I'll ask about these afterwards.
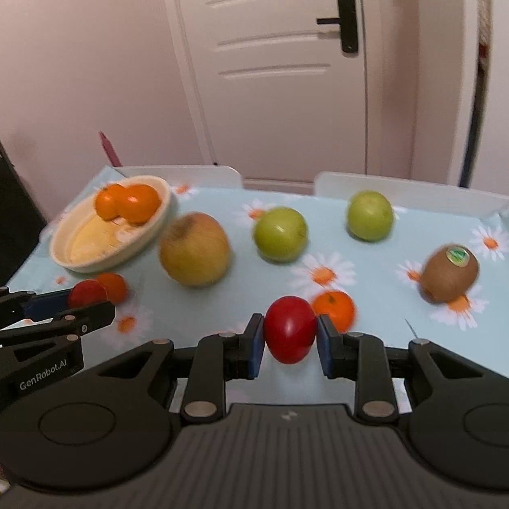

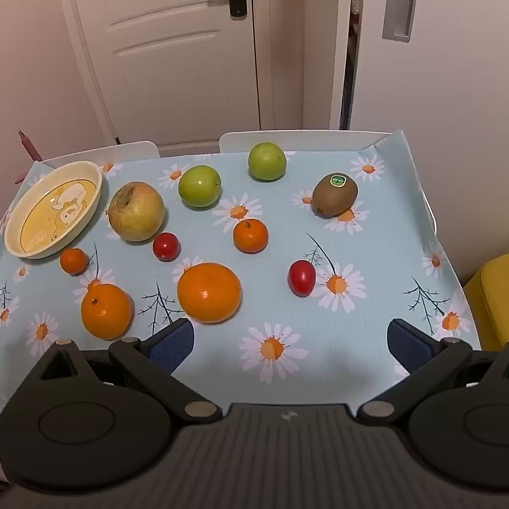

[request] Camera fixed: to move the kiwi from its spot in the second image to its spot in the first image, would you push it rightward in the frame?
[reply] yes
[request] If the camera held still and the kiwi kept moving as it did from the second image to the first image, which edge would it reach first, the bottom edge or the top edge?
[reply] the bottom edge
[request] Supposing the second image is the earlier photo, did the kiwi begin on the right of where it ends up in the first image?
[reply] no
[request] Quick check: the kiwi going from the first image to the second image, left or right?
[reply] left
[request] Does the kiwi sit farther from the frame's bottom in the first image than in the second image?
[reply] no
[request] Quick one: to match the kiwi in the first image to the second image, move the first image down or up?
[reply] up
